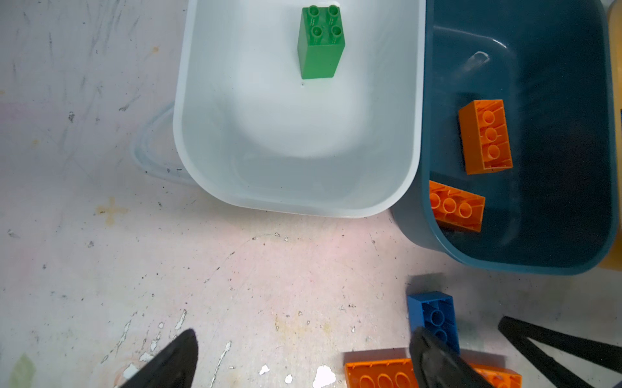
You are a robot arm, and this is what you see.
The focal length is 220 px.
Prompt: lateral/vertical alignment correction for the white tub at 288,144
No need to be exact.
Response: 0 inches left and 2 inches up

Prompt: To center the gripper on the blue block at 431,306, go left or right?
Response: Right

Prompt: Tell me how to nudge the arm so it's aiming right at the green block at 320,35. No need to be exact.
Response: 1 inch right and 5 inches up

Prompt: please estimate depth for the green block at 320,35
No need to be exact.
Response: 7 inches

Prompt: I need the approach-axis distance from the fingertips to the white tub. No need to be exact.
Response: 6 inches

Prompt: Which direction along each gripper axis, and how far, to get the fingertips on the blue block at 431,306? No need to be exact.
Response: 5 inches right, 3 inches down and 3 inches forward

